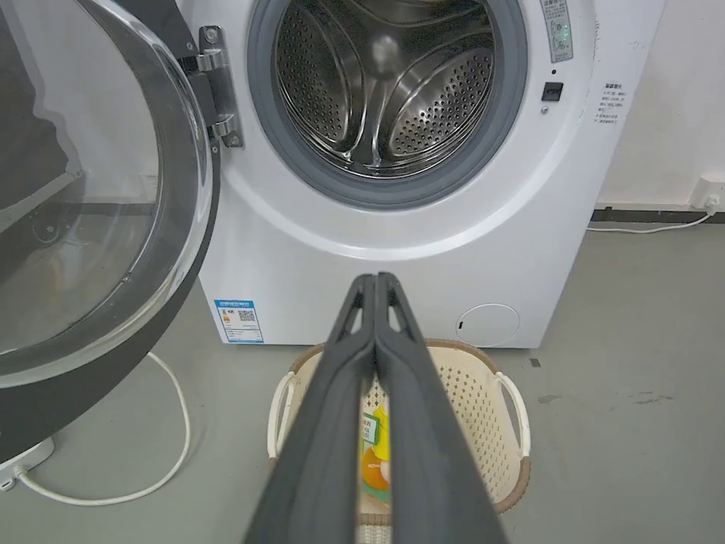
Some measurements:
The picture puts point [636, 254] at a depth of 96.3 cm.
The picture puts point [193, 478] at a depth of 55.1 cm.
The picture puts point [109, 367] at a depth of 38.1 cm.
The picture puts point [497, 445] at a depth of 47.3 cm.
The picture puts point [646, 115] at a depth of 90.3 cm.
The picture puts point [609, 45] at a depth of 37.9 cm.
